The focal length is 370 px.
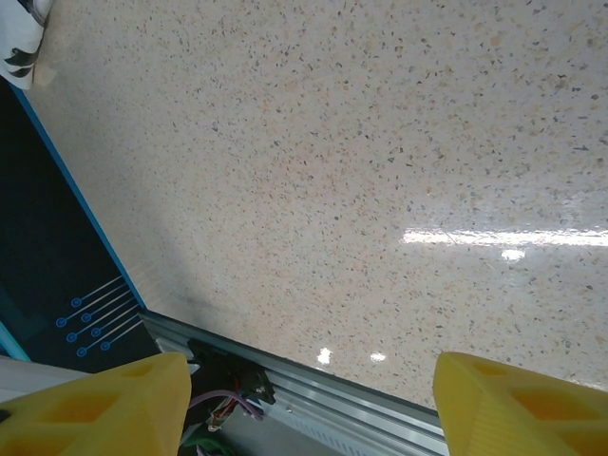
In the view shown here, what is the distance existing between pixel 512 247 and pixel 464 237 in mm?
27

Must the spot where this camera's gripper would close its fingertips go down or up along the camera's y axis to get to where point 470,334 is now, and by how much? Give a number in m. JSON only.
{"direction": "down", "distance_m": 0.038}

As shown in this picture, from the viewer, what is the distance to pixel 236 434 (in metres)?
0.77

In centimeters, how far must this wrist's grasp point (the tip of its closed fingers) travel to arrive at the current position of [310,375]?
36.9

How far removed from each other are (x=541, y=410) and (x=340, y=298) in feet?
0.86

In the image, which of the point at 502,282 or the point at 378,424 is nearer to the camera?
the point at 502,282

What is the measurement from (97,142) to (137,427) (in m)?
0.53

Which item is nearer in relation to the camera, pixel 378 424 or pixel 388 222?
pixel 388 222

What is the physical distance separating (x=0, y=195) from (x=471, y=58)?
2.505 ft

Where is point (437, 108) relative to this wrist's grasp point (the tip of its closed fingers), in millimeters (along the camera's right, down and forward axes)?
(69, -100, 105)

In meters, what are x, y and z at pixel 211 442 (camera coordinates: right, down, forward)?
(-0.211, 0.472, 0.828)

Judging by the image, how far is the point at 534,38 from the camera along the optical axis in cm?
15.8

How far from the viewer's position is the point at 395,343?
0.31 m

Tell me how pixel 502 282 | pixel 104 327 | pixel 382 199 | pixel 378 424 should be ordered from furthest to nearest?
pixel 104 327 → pixel 378 424 → pixel 382 199 → pixel 502 282

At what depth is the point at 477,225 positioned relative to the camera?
21.6 centimetres

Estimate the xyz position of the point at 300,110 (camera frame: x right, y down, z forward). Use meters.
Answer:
(-0.003, -0.084, 0.257)

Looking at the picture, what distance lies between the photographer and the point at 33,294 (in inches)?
26.37

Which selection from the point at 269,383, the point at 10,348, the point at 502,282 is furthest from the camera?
the point at 10,348

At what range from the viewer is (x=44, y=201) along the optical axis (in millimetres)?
682

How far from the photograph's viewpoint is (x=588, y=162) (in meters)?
0.17

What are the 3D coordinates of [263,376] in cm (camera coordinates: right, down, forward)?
(-5.8, 20.1, 51.4)

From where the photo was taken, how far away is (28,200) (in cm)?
66.6

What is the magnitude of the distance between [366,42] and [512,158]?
0.328 feet

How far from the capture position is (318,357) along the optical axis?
404mm

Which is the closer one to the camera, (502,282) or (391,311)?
(502,282)

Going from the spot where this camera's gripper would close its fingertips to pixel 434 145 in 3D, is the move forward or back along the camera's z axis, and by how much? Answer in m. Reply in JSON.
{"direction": "forward", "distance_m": 0.116}

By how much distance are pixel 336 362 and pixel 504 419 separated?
0.34m
